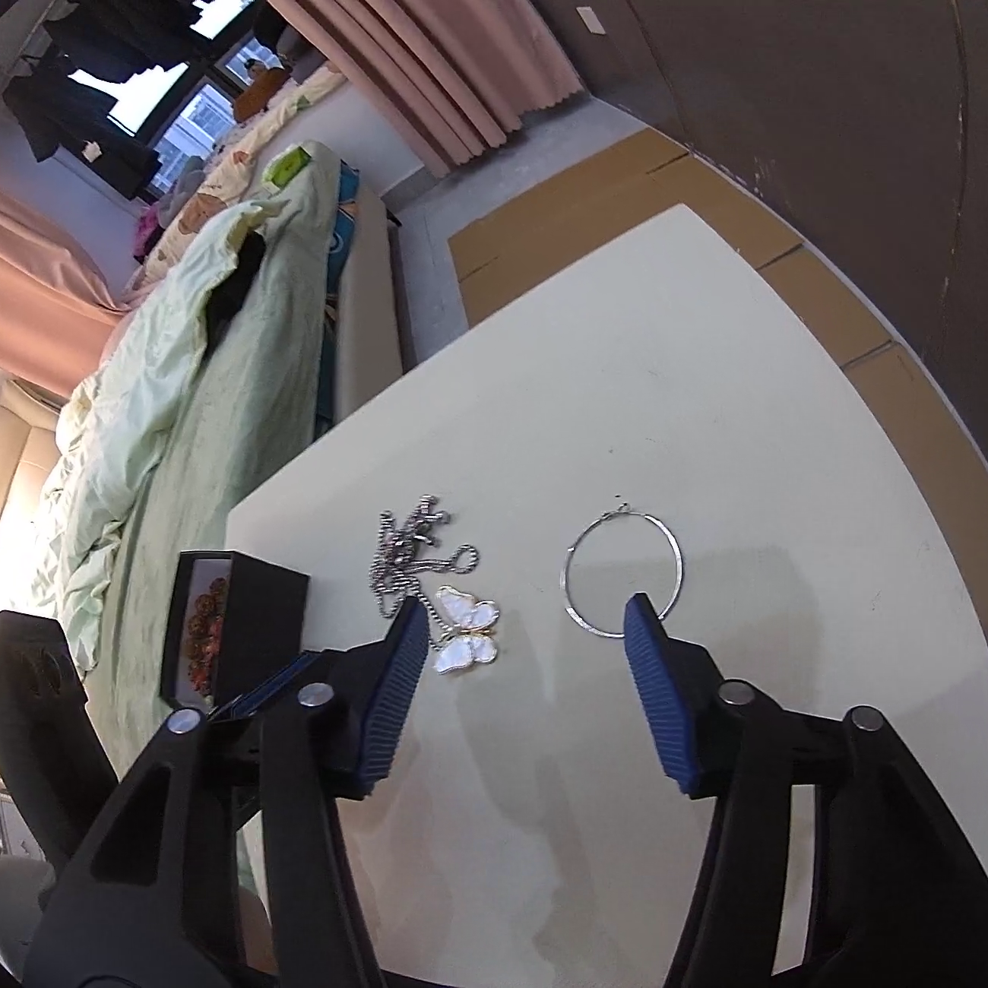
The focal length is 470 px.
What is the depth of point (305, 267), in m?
0.723
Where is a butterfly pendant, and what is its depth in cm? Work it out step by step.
Position in the image: (469, 643)
Edges: (466, 668), (468, 593)
Size in the image = √((468 - 466)² + (668 - 593)²) = 75 px
True size ≈ 3.5 cm
Distance = focal length · true size / size in the image = 470 · 3.5 / 75 = 21.9 cm
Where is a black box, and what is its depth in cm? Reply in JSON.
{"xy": [249, 622], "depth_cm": 23.7}
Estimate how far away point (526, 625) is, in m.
0.197
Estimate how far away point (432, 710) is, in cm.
20.4
